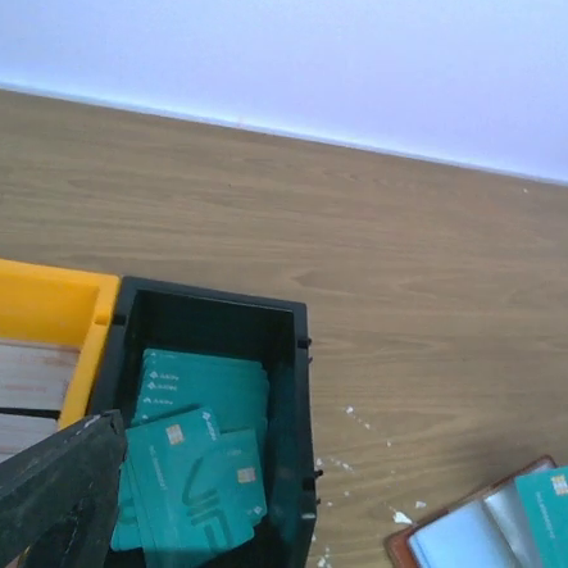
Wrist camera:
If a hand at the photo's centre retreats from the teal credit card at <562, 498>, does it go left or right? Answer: left
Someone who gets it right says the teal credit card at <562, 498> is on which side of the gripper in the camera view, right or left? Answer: right
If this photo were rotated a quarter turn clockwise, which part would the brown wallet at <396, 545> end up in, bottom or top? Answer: bottom
